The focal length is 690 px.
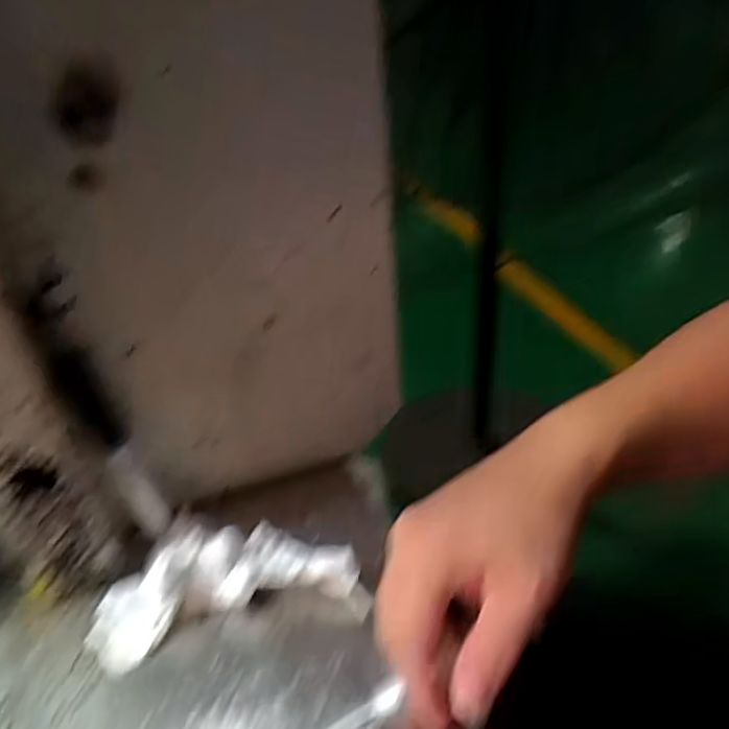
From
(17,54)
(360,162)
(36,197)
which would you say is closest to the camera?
(17,54)

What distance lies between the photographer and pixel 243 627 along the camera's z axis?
0.38 m

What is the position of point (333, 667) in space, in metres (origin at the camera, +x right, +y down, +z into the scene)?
(-0.016, 0.158, 0.359)

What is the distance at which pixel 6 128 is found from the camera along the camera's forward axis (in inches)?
11.38

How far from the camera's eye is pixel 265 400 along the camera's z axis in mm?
425

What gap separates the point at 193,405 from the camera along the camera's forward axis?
0.41m

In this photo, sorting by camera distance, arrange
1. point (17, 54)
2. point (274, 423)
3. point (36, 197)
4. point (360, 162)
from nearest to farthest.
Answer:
point (17, 54), point (36, 197), point (360, 162), point (274, 423)

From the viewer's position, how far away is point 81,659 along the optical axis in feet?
1.20

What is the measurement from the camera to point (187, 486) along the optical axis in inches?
17.15

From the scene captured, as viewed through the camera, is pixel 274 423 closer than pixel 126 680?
No

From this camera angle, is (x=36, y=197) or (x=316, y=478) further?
(x=316, y=478)

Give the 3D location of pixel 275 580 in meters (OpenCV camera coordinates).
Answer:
(-0.049, 0.119, 0.379)

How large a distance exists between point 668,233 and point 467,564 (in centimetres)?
173.7

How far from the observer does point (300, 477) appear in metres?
0.46

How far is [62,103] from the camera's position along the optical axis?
290 millimetres

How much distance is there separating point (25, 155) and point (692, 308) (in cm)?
194.8

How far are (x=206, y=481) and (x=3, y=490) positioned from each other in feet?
0.41

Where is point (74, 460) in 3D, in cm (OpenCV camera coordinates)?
(-14.8, 4.9, 35.3)

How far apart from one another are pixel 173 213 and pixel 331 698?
25.2 cm

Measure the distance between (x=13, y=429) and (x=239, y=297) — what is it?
5.10 inches

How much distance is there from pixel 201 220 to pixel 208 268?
0.096 ft

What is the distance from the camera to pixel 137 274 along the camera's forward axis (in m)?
0.35

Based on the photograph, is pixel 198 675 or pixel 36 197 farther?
pixel 198 675
